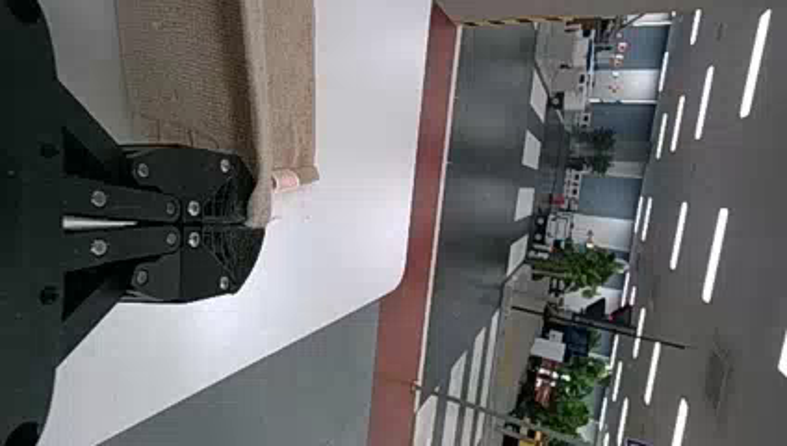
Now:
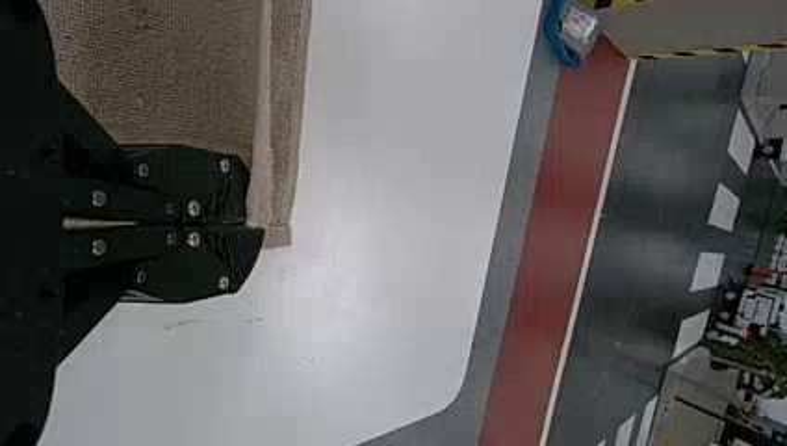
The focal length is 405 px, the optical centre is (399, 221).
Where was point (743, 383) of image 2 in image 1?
[552, 288]
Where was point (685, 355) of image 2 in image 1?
[515, 273]
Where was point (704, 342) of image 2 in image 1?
[526, 260]
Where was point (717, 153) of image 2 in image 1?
[523, 106]
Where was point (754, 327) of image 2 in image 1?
[557, 243]
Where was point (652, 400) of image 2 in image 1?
[496, 312]
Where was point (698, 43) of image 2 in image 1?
[506, 15]
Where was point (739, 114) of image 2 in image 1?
[535, 72]
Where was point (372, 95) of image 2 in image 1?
[353, 70]
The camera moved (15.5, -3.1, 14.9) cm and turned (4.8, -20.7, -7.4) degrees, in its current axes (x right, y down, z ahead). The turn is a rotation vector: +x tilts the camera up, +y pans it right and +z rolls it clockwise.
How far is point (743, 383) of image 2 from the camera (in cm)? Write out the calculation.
Match in image 1: (552, 288)
Lens distortion: small
Without the rotation = (552, 288) rotated by (-4.8, 20.7, 7.4) degrees = (746, 380)
Parallax in x = 746 − 743 = 3 px, too small to triangulate
Estimated depth ≈ 677.1 cm
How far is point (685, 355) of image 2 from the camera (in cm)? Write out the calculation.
Match in image 1: (515, 273)
Lens distortion: small
Without the rotation = (515, 273) rotated by (-4.8, 20.7, 7.4) degrees = (692, 351)
Parallax in x = 692 − 685 = 7 px, too small to triangulate
Estimated depth ≈ 577.6 cm
